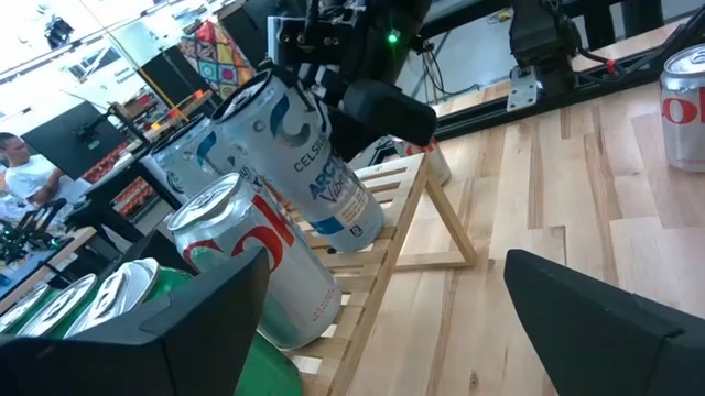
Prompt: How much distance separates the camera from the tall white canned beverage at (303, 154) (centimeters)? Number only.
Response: 24.3

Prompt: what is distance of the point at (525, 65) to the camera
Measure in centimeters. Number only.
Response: 59.2

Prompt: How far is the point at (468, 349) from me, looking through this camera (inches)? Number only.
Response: 14.6

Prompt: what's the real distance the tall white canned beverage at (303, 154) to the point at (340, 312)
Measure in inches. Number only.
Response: 4.7

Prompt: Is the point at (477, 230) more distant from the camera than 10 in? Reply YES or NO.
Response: YES

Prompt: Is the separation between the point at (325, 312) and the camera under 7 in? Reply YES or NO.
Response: NO

